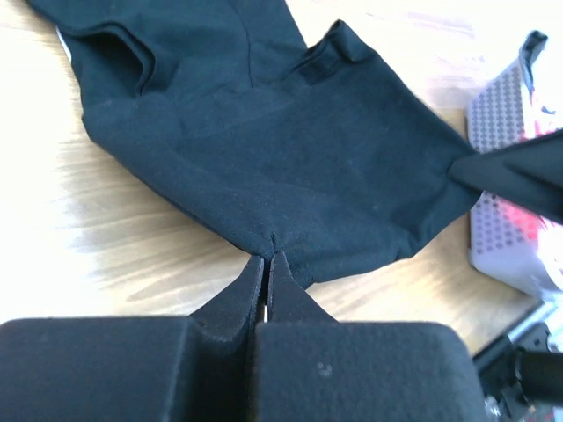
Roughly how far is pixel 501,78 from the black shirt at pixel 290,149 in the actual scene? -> 36.8 centimetres
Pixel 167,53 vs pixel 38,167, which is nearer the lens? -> pixel 38,167
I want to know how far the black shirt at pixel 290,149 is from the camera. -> 29.4 centimetres
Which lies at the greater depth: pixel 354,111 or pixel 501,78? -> pixel 501,78
